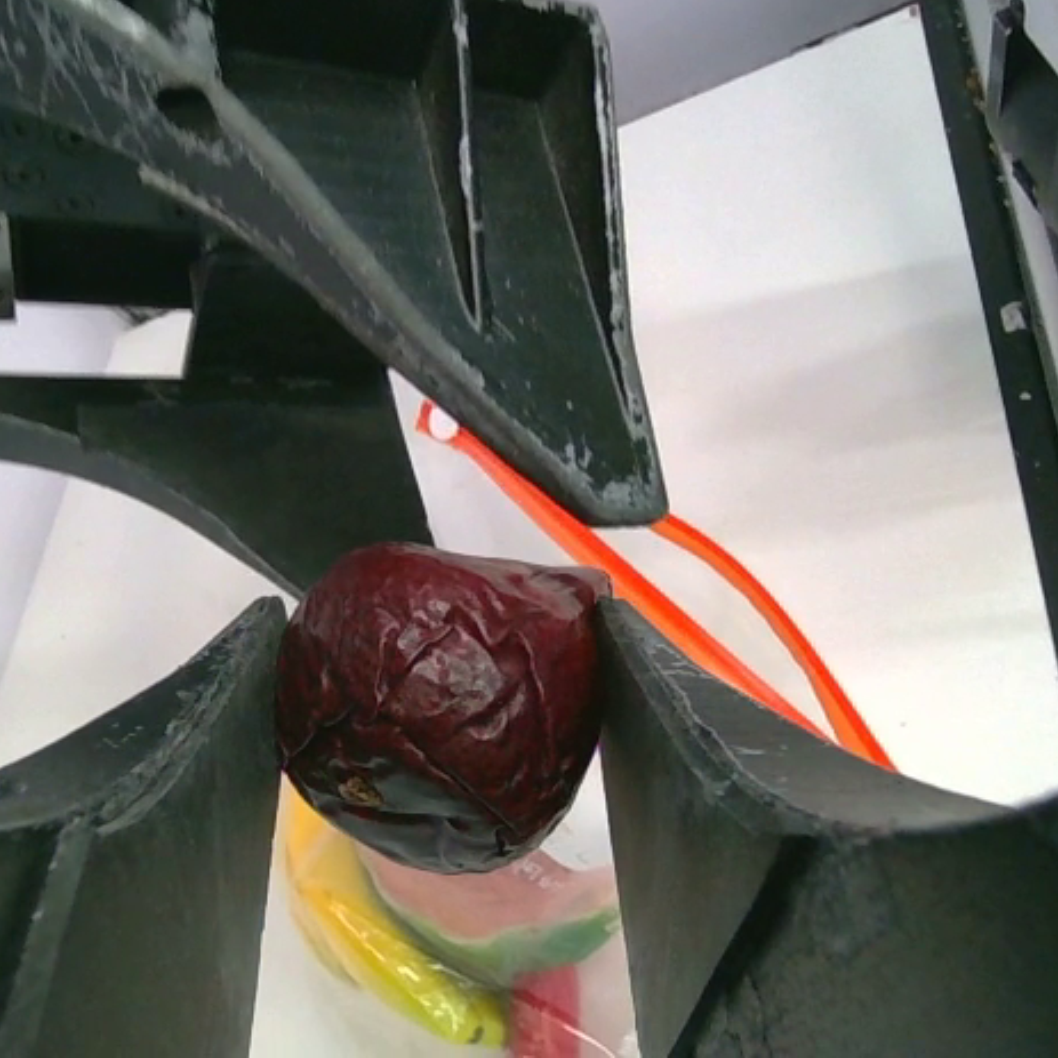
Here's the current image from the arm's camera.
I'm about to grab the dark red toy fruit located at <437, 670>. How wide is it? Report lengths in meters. 0.043 m.
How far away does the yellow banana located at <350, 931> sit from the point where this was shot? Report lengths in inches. 13.8 in.
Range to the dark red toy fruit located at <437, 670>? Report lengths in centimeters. 11.1 cm.
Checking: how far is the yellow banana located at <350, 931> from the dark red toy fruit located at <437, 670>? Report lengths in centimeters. 28.2 cm.
